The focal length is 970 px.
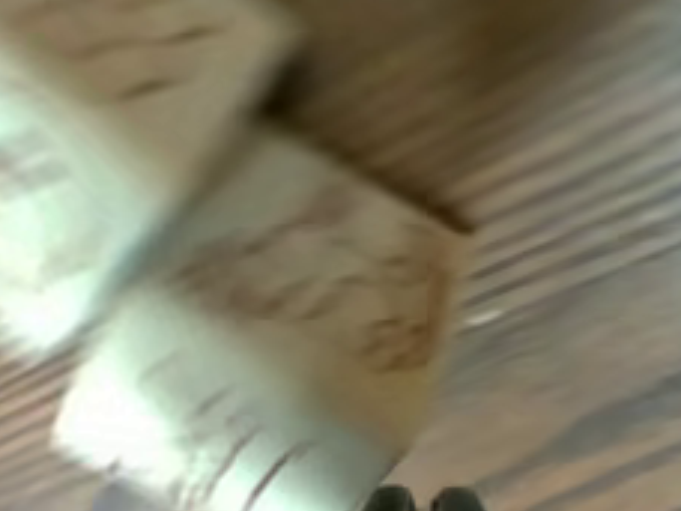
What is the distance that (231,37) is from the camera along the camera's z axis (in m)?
0.09

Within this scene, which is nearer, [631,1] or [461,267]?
[631,1]

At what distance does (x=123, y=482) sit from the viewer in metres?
0.17

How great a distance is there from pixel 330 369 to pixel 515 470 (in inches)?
1.94

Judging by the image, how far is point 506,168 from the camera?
0.10 metres

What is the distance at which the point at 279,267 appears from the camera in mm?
98

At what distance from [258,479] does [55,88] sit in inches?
1.64

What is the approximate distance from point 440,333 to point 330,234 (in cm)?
1.6

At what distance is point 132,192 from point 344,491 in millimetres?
36

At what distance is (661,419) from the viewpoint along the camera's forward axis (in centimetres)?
11.9

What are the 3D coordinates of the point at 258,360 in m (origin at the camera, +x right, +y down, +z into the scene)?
(-0.008, 0.010, 0.093)

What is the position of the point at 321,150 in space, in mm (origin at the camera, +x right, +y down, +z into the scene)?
(-2, -12, 108)

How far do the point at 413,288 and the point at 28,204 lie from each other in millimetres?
41

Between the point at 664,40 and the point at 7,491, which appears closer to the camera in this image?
the point at 664,40

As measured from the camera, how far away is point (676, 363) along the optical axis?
113 millimetres

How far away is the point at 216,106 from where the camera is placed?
8.9 cm

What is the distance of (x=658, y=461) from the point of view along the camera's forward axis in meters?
0.12

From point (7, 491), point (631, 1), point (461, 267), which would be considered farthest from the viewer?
point (7, 491)

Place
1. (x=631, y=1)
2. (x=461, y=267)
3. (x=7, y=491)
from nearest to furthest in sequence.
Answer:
(x=631, y=1)
(x=461, y=267)
(x=7, y=491)

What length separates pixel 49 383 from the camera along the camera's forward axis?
15.4 centimetres

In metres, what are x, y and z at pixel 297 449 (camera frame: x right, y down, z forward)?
(-0.004, 0.018, 0.094)

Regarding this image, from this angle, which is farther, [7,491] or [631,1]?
[7,491]
